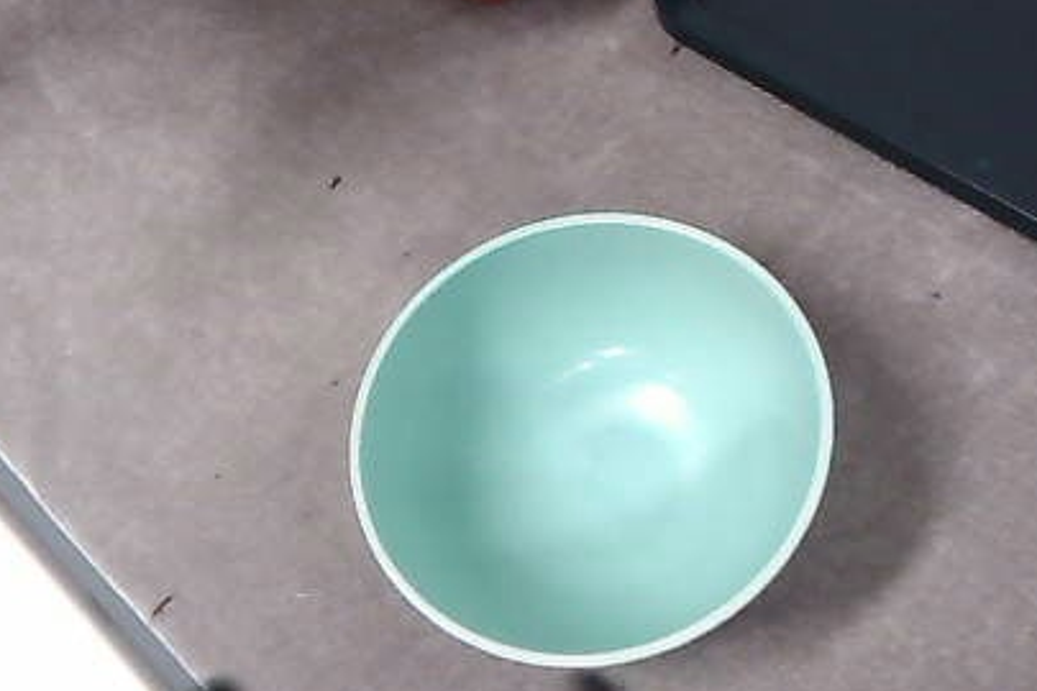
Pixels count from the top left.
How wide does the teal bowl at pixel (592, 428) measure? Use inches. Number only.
4.9
